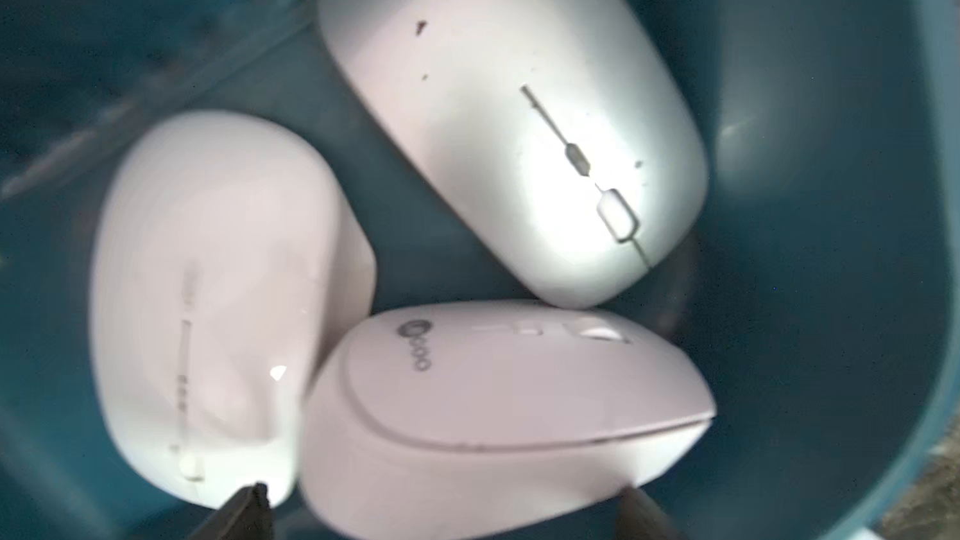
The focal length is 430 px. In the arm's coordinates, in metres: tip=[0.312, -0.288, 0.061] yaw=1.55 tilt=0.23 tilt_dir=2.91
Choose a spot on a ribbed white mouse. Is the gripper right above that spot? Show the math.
Ribbed white mouse: at (235, 257)
Spot straight below the gripper: (438, 510)
Error right in the picture ≈ -0.045 m
Error up in the picture ≈ 0.051 m
Picture right, in the arm's axes = (cos(yaw), sin(yaw)) = (cos(1.55), sin(1.55)) = (0.021, 1.000)
Picture up, in the arm's axes = (-sin(yaw), cos(yaw)) = (-1.000, 0.021)
Move = error right × picture right + error up × picture up = -0.045 × (0.021, 1.000) + 0.051 × (-1.000, 0.021) = (-0.052, -0.044) m
Goal = tip + move = (0.312, -0.288) + (-0.052, -0.044) = (0.260, -0.332) m
Distance to move = √((-0.052)² + (-0.044)²) = 0.068 m
Lined up (within 0.02 m)? 0.068 ≥ 0.02, so no
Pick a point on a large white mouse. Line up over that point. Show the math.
Large white mouse: at (491, 49)
Spot straight below the gripper: (438, 510)
Error right in the picture ≈ 0.013 m
Error up in the picture ≈ 0.092 m
Picture right, in the arm's axes = (cos(yaw), sin(yaw)) = (cos(1.55), sin(1.55)) = (0.021, 1.000)
Picture up, in the arm's axes = (-sin(yaw), cos(yaw)) = (-1.000, 0.021)
Move = error right × picture right + error up × picture up = 0.013 × (0.021, 1.000) + 0.092 × (-1.000, 0.021) = (-0.092, 0.015) m
Goal = tip + move = (0.312, -0.288) + (-0.092, 0.015) = (0.220, -0.273) m
Distance to move = √((-0.092)² + 0.015²) = 0.093 m
Already lined up (within 0.02 m)? 0.093 ≥ 0.02, so no
